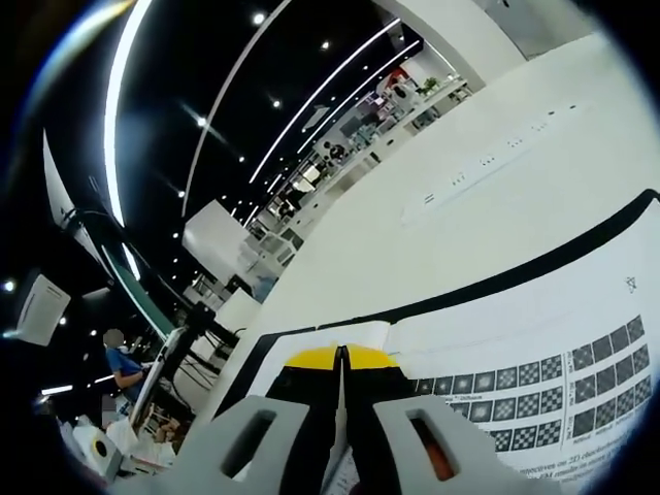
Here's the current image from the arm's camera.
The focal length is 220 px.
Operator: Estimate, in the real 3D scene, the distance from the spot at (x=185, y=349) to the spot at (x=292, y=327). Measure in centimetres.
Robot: 27.2 centimetres
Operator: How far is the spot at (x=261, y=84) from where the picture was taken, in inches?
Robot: 109.6 inches
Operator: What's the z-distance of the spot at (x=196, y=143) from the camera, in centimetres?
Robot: 271.2 centimetres
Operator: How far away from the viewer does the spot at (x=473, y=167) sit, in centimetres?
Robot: 19.9 centimetres
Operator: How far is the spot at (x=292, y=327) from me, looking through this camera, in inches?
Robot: 10.8 inches
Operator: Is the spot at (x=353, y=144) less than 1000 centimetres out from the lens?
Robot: Yes
